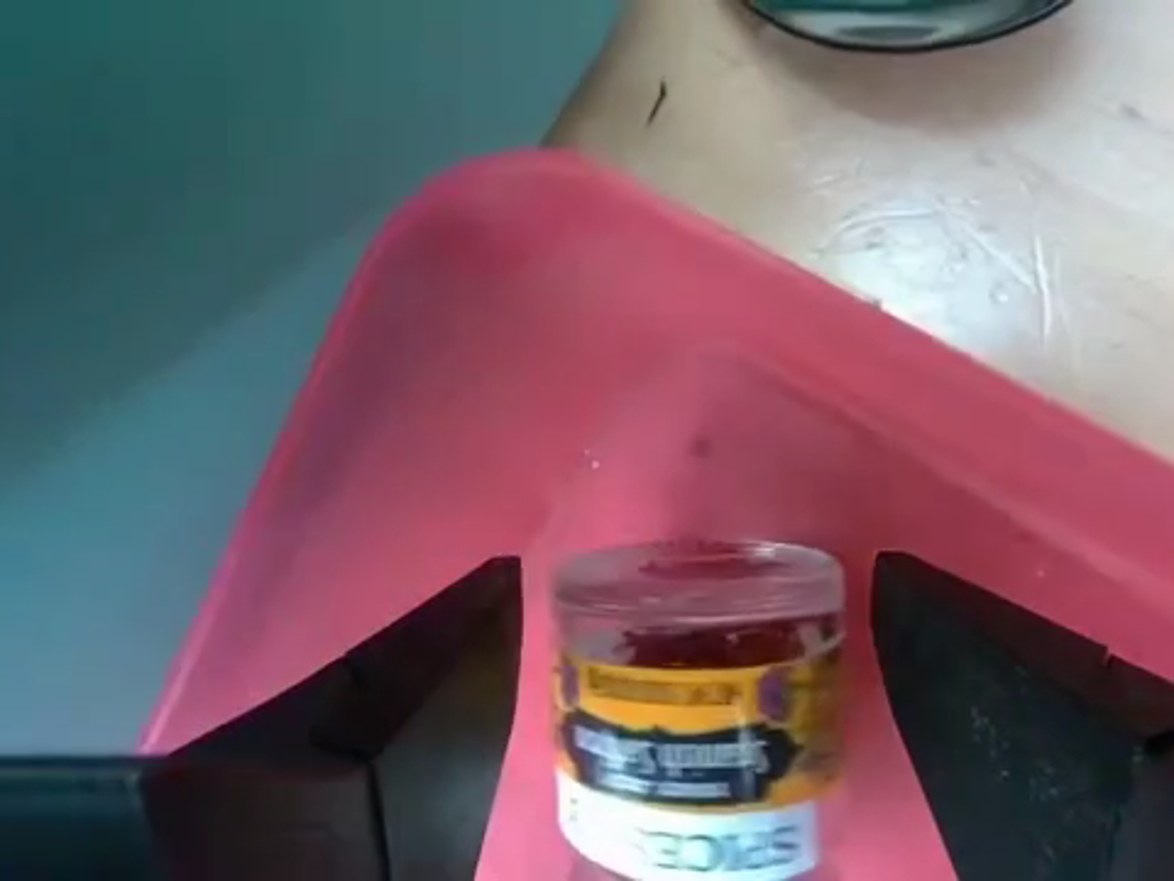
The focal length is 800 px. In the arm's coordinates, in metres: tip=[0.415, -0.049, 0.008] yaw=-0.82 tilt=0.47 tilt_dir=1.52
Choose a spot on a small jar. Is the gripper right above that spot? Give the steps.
Small jar: pixel (698, 676)
Where the gripper would land: (698, 586)
Error right in the picture ~ 0.003 m
Error up in the picture ~ -0.008 m
Picture right, in the arm's axes = (cos(yaw), sin(yaw)) = (cos(-0.82), sin(-0.82)) = (0.682, -0.731)
Picture up, in the arm's axes = (-sin(yaw), cos(yaw)) = (0.731, 0.682)
Move = error right * picture right + error up * picture up = 0.003 * (0.682, -0.731) + (-0.008) * (0.731, 0.682) = (-0.004, -0.008) m
New position = tip + move = (0.415, -0.049) + (-0.004, -0.008) = (0.411, -0.057) m
Length of the move = sqrt((-0.004)**2 + (-0.008)**2) = 0.009 m
Lined up (within 0.02 m)? 0.009 < 0.02, so yes
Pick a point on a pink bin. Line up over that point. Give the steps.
Pink bin: pixel (600, 380)
Where the gripper would land: (698, 586)
Error right in the picture ~ -0.022 m
Error up in the picture ~ 0.030 m
Picture right, in the arm's axes = (cos(yaw), sin(yaw)) = (cos(-0.82), sin(-0.82)) = (0.682, -0.731)
Picture up, in the arm's axes = (-sin(yaw), cos(yaw)) = (0.731, 0.682)
Move = error right * picture right + error up * picture up = -0.022 * (0.682, -0.731) + 0.030 * (0.731, 0.682) = (0.007, 0.037) m
New position = tip + move = (0.415, -0.049) + (0.007, 0.037) = (0.422, -0.012) m
Length of the move = sqrt(0.007**2 + 0.037**2) = 0.038 m
Lined up to begin with (within 0.02 m)? 0.038 >= 0.02, so no
